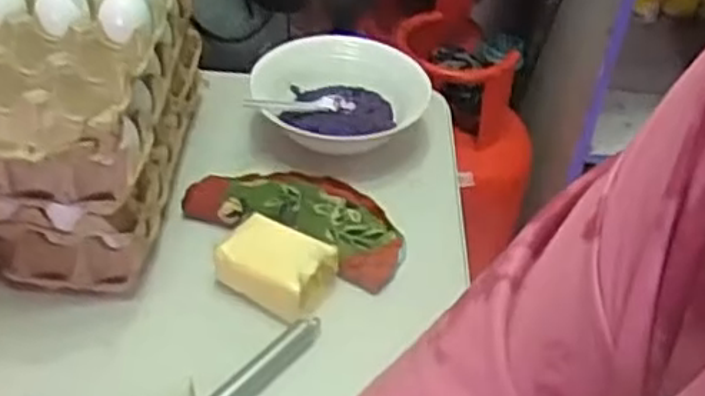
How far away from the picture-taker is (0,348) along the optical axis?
2.107ft

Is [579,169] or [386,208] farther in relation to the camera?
[579,169]

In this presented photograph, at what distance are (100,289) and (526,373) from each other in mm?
461

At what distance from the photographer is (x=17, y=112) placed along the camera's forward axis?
0.570m

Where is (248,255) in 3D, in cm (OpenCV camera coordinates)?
(-8.2, 4.5, 67.8)

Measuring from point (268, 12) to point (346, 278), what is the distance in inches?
20.39

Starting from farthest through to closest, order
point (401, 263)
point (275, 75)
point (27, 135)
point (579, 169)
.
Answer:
point (579, 169)
point (275, 75)
point (401, 263)
point (27, 135)

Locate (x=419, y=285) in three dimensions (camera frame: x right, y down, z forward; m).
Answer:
(0.057, 0.074, 0.725)

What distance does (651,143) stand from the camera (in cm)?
27.2

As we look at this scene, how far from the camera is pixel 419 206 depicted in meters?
0.784

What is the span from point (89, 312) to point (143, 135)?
0.478 feet

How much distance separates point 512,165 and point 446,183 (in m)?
0.730

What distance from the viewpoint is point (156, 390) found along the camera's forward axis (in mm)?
620

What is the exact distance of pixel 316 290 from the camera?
0.702m

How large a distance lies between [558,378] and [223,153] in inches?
24.56

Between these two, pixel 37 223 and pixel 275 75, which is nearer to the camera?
pixel 37 223

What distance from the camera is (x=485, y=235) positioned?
1.459m

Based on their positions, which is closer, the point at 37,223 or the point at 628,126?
the point at 37,223

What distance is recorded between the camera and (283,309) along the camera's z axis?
675mm

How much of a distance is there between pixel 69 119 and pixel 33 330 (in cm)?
18.4

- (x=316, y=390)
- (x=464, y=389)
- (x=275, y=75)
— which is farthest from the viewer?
(x=275, y=75)

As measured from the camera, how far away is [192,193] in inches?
29.73

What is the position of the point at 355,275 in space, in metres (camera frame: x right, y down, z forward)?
(0.002, 0.064, 0.712)
